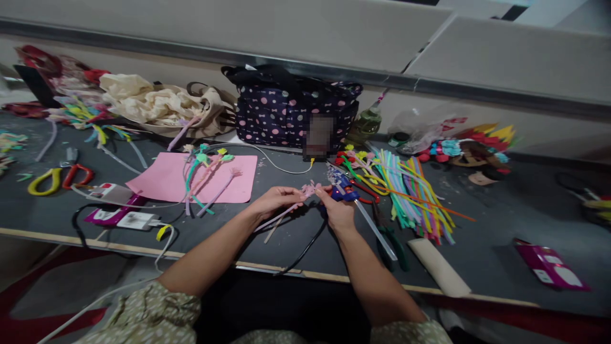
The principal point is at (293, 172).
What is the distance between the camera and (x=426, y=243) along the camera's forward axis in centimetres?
34.1

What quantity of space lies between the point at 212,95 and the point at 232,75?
0.332ft

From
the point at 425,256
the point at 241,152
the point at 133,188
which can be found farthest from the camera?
the point at 241,152

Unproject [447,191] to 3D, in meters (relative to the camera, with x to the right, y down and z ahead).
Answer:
(0.510, 0.084, 0.499)

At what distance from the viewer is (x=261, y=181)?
1.442 ft

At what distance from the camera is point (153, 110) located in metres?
0.44

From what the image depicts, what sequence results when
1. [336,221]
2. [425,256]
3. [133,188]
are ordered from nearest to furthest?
[336,221]
[425,256]
[133,188]

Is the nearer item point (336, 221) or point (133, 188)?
point (336, 221)

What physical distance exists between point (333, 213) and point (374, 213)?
0.17 metres

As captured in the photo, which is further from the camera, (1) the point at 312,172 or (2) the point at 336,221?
(1) the point at 312,172

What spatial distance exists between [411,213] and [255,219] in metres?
0.39

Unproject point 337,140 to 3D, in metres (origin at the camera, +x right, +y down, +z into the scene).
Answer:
(0.147, -0.137, 0.503)

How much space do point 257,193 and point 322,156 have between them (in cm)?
26.1

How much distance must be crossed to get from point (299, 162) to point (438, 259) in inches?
17.47

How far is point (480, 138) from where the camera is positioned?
21.11 inches

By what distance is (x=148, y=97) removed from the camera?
454 millimetres

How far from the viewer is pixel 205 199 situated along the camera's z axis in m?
0.38

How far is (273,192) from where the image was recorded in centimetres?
33.6

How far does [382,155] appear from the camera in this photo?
530mm

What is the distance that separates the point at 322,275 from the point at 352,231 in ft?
0.45

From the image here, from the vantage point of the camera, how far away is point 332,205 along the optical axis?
0.30m

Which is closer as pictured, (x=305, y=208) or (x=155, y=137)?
(x=305, y=208)

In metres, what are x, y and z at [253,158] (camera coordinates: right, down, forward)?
(-0.129, -0.058, 0.492)
